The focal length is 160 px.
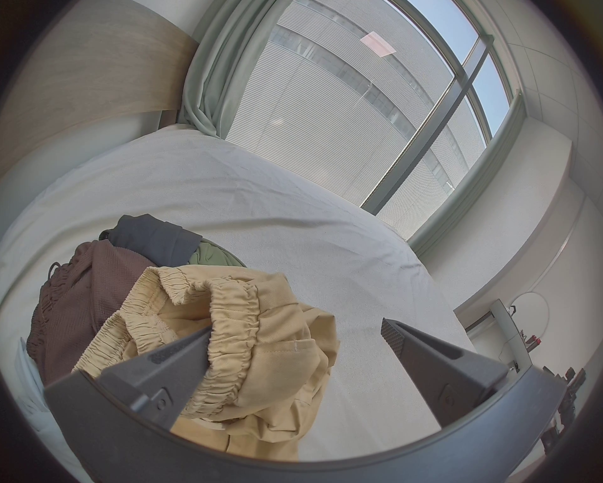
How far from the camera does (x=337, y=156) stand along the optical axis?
1.15m

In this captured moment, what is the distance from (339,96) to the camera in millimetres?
862

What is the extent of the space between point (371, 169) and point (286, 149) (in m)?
0.73

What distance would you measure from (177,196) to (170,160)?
0.21 meters

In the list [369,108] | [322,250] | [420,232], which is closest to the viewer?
[322,250]

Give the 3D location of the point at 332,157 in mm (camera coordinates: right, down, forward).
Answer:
(232, -637, 1150)

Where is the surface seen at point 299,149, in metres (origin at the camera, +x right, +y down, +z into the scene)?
(-0.014, -0.655, 1.075)

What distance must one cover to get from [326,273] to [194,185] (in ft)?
1.40

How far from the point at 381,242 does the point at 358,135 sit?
0.82 metres

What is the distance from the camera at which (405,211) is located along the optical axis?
1458 millimetres

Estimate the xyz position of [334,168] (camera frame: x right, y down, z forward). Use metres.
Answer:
(0.258, -0.576, 1.210)

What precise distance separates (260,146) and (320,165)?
462 millimetres

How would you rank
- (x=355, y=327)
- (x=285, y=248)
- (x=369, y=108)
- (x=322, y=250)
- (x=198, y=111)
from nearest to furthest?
(x=355, y=327) → (x=285, y=248) → (x=322, y=250) → (x=198, y=111) → (x=369, y=108)

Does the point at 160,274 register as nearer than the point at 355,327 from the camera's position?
Yes

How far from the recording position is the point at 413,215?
1.51 m

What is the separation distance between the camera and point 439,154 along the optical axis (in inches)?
43.02

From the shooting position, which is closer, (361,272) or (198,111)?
(361,272)

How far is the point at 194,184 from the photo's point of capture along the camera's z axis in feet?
1.26

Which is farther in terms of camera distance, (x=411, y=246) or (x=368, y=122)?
(x=411, y=246)

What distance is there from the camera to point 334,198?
41.16 inches

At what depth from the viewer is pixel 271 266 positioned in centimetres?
33.7

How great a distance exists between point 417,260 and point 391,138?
1020mm

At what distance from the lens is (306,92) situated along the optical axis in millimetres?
823
